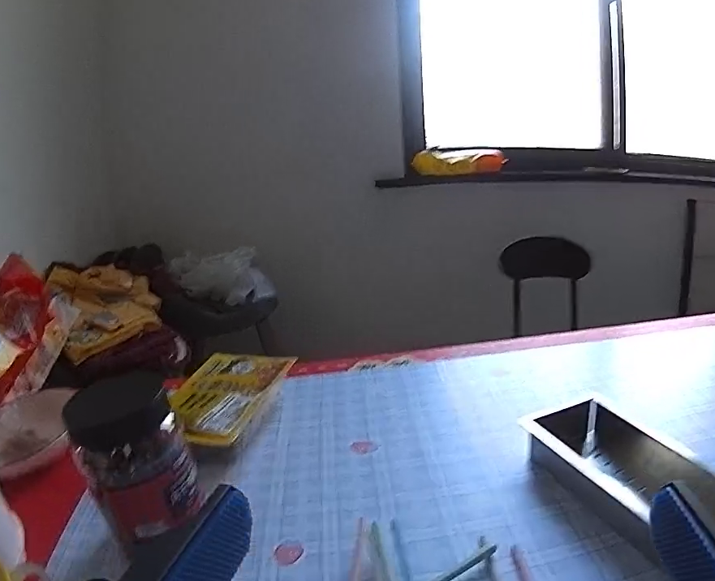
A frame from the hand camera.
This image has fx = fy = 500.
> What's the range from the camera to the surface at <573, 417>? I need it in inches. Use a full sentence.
The camera is separated from the surface at <573, 417> by 17.7 inches.
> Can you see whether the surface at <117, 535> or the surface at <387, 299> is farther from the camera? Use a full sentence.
Ranking the surface at <117, 535> and the surface at <387, 299> by depth, the farther comes out as the surface at <387, 299>.
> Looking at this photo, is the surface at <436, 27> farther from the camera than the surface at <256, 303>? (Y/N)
Y
